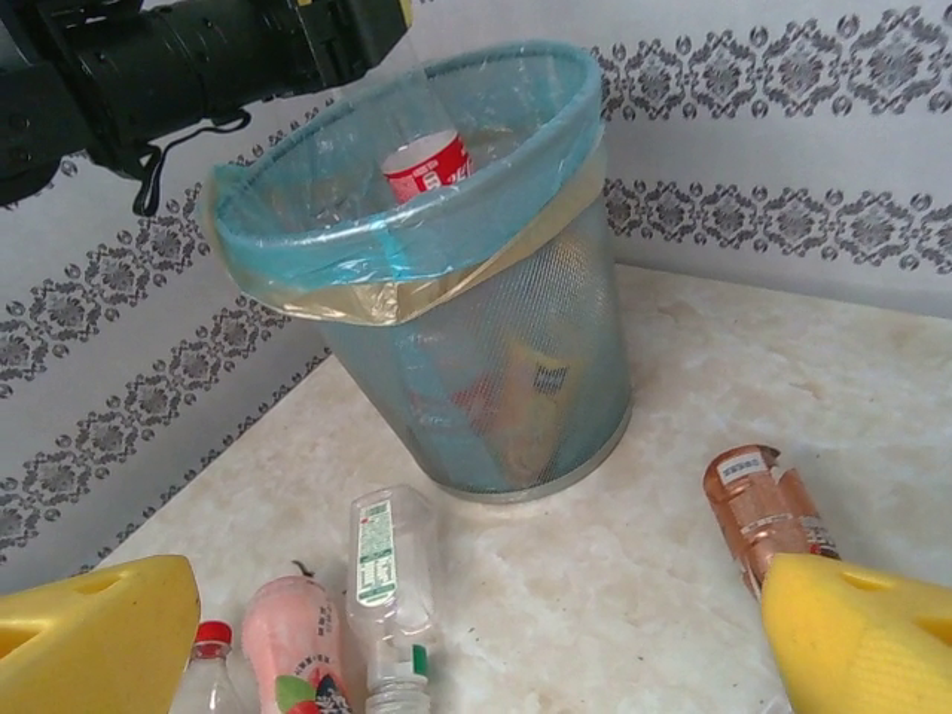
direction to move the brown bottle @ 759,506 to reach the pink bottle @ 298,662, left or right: left
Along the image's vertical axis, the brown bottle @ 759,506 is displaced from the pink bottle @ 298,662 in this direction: up.
